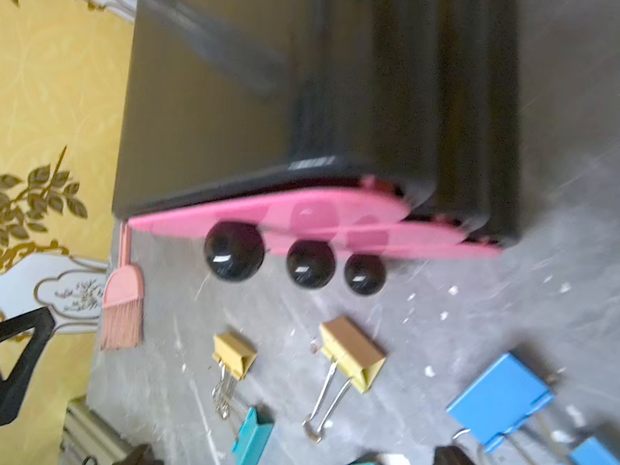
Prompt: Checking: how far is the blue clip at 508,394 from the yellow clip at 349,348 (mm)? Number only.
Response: 108

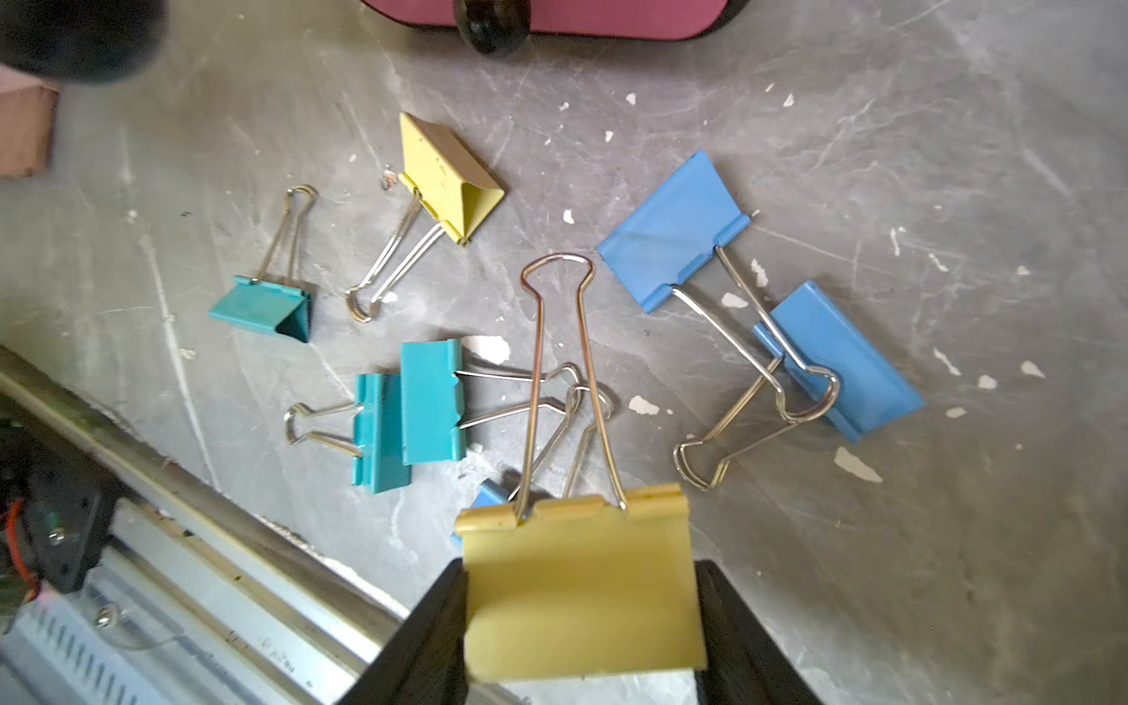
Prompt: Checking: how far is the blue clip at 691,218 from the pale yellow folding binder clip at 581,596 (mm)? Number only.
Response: 126

